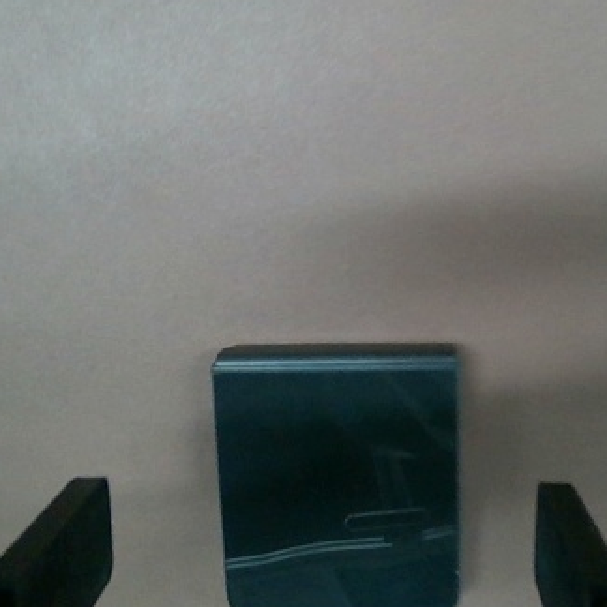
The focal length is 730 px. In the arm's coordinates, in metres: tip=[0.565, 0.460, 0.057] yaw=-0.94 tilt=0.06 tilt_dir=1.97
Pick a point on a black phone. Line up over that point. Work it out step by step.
Black phone: pixel (340, 480)
Going straight down, the gripper lands at: (346, 431)
Error right in the picture ≈ -0.002 m
Error up in the picture ≈ -0.015 m
Picture right, in the arm's axes = (cos(yaw), sin(yaw)) = (cos(-0.94), sin(-0.94)) = (0.590, -0.808)
Picture up, in the arm's axes = (-sin(yaw), cos(yaw)) = (0.808, 0.590)
Move = error right · picture right + error up · picture up = -0.002 · (0.590, -0.808) + (-0.015) · (0.808, 0.590) = (-0.013, -0.007) m
Target = tip + move = (0.565, 0.460) + (-0.013, -0.007) = (0.552, 0.453) m
Distance to move = √((-0.013)² + (-0.007)²) = 0.015 m
Lined up already (within 0.02 m)? 0.015 < 0.02, so yes
